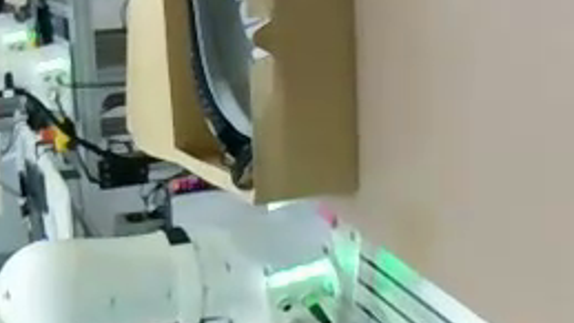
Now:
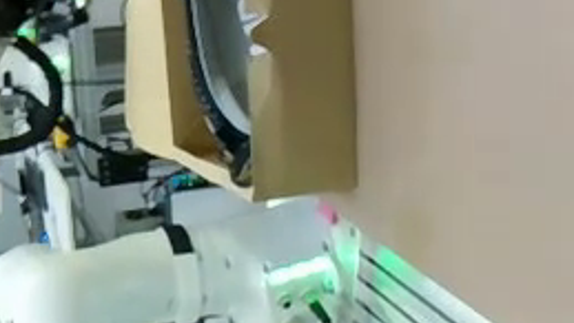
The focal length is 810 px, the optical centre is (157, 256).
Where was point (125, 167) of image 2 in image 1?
[125, 169]
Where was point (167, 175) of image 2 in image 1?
[167, 178]
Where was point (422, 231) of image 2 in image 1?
[422, 234]
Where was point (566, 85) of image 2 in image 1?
[567, 89]
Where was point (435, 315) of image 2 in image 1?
[435, 318]
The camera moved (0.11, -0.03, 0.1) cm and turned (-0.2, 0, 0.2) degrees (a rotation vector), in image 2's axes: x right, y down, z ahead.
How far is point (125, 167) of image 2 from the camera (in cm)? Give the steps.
Match in image 1: (125, 169)
Lens distortion: small
With the camera's turn undone = (125, 169) rotated by (0.2, 0, -0.2) degrees = (125, 166)
Disparity in y = 166 - 167 = -1 px, too small to triangulate
Depth ≈ 242.8 cm
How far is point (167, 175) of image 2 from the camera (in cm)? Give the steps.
Match in image 1: (167, 178)
Lens distortion: small
With the camera's turn undone = (167, 178) rotated by (0.2, 0, -0.2) degrees = (167, 175)
Disparity in x = 167 - 167 = 0 px, too small to triangulate
Depth ≈ 257.1 cm
